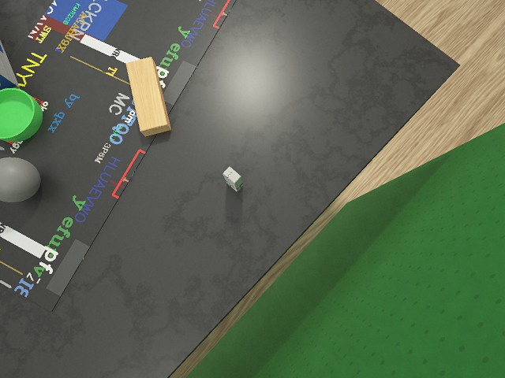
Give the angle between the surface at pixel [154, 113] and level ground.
about 0°

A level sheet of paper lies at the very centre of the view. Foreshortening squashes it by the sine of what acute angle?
about 79°

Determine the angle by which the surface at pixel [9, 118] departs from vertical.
about 90°

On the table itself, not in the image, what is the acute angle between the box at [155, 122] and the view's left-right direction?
about 75°

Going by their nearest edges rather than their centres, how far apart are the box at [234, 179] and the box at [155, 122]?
about 10.9cm

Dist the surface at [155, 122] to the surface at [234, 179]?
about 14.2cm

